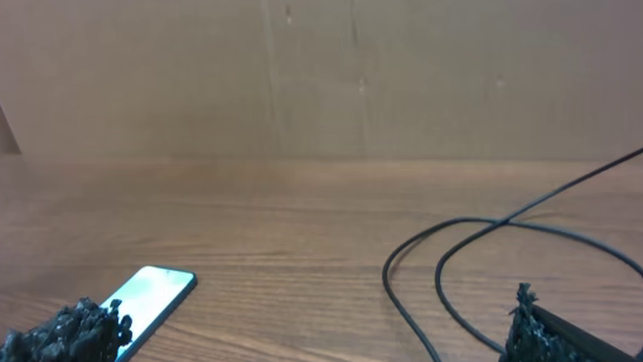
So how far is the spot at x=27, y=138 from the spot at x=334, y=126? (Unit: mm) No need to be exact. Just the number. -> 733
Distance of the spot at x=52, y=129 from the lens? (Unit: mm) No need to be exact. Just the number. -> 870
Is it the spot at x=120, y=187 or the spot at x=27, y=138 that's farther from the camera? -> spot at x=27, y=138
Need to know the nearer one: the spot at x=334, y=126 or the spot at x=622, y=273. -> spot at x=622, y=273
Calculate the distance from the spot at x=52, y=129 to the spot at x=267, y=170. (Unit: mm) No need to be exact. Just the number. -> 544
